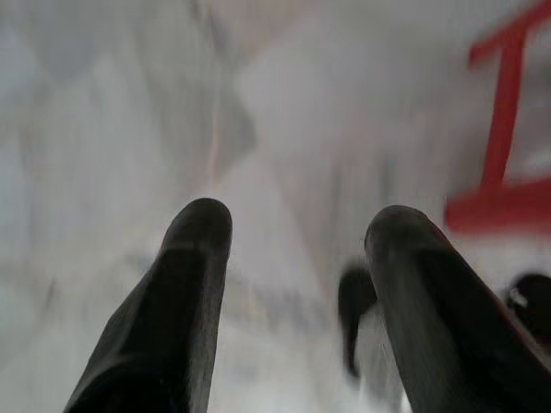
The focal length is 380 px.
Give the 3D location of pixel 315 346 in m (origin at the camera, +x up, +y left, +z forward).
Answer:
(-0.240, -0.067, 0.635)

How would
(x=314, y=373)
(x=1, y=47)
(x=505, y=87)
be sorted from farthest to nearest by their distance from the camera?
(x=1, y=47) > (x=314, y=373) > (x=505, y=87)

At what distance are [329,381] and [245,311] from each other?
0.604ft

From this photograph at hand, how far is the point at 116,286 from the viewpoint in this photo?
26.71 inches

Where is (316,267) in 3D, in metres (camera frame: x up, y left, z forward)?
(-0.106, -0.069, 0.644)

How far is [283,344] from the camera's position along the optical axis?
64.1cm

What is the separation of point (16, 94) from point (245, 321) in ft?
2.300

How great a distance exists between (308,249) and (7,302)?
59.6 cm

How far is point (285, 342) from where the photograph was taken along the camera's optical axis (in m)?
0.641

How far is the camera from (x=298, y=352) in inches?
25.10

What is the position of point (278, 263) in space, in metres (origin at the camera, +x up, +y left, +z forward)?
(-0.100, -0.004, 0.651)

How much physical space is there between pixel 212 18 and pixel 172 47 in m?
0.094

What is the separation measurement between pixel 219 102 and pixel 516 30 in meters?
0.471

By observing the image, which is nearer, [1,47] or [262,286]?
[262,286]

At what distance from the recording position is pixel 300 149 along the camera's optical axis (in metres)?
0.663

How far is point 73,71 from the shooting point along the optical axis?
0.781 metres

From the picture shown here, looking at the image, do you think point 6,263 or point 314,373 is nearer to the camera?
point 314,373

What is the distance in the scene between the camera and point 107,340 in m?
0.063

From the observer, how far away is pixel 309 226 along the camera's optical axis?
0.651 meters

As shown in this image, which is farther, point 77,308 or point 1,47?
point 1,47

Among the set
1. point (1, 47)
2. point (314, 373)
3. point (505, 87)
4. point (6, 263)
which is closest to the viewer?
point (505, 87)

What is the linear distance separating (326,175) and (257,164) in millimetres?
122

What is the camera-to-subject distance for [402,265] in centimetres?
8.1
